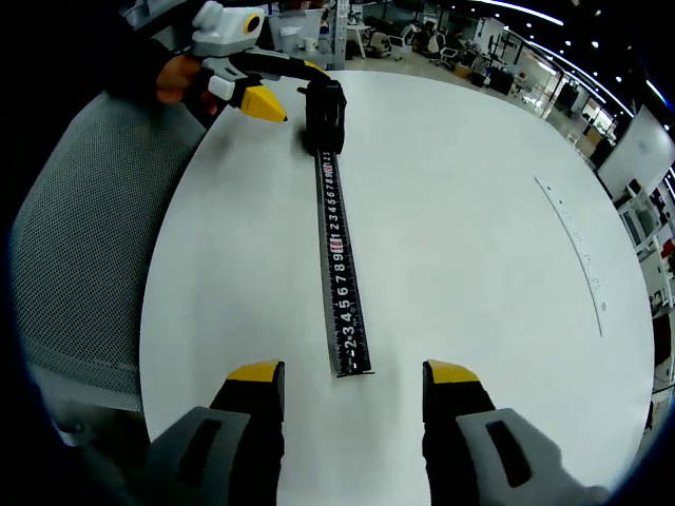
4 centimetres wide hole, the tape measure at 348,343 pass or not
Yes
